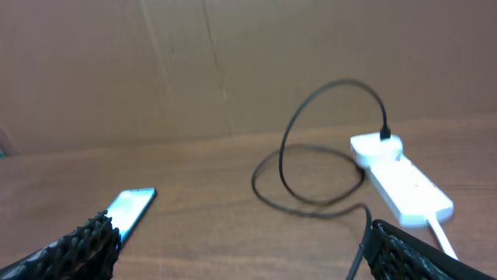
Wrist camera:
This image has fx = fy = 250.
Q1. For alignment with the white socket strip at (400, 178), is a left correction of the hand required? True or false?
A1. false

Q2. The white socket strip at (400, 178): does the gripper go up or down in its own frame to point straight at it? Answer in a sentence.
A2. In the tool frame, pointing straight at the white socket strip at (400, 178) requires the gripper to move down.

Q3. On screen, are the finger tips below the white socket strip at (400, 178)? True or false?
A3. True.

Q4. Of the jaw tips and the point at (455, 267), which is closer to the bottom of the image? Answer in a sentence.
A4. The point at (455, 267) is nearer the bottom of the image than the jaw tips.

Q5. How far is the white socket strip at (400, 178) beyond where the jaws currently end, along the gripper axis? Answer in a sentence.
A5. Moving straight along its axis, the tool tip reaches the level of the white socket strip at (400, 178) after 221mm.

